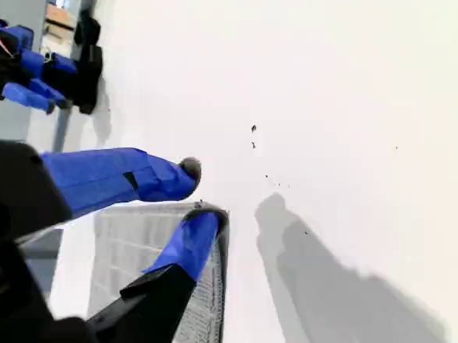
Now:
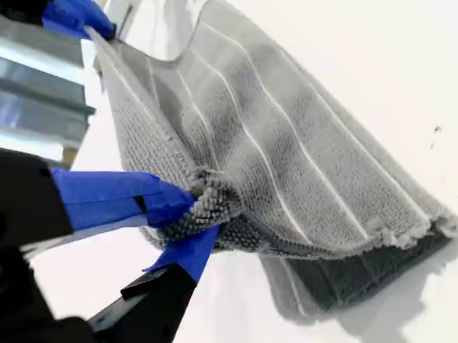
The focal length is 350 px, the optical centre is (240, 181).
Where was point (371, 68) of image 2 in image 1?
[211, 103]
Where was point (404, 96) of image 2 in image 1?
[234, 113]
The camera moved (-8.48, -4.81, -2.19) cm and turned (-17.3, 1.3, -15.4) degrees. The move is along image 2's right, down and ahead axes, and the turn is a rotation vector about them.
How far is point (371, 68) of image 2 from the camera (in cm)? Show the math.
Same point in image 1: (211, 103)
Lens distortion: small
With the camera's turn undone = (211, 103) rotated by (17.3, -1.3, 15.4) degrees = (239, -26)
Parallax in x = 239 − 371 = -132 px
Pixels from centre = 239 − 240 = -1 px
Depth = (focal length × move right − pixels from centre × move ahead) / parallax = (350 × (-8.48) − (-1) × (-2.19)) / (-132) = (-2968 − 2.19) / (-132) = -2970.19 / (-132) = 22.5 cm
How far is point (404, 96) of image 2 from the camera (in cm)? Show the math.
Same point in image 1: (234, 113)
Lens distortion: small
With the camera's turn undone = (234, 113) rotated by (17.3, -1.3, 15.4) degrees = (261, -6)
Parallax in x = 261 − 404 = -143 px
Pixels from centre = 261 − 240 = 21 px
Depth = (focal length × move right − pixels from centre × move ahead) / parallax = (350 × (-8.48) − 21 × (-2.19)) / (-143) = (-2968 − (-45.99)) / (-143) = -2922.01 / (-143) = 20.4 cm
